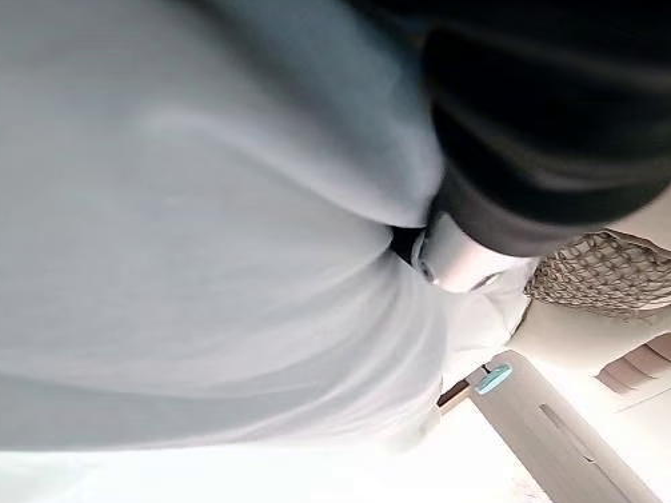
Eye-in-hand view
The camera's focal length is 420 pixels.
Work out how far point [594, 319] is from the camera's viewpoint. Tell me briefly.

Close to 1183 mm.

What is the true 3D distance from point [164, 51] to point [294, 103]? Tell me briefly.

They're about 30 mm apart.

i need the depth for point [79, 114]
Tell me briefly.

92 mm.

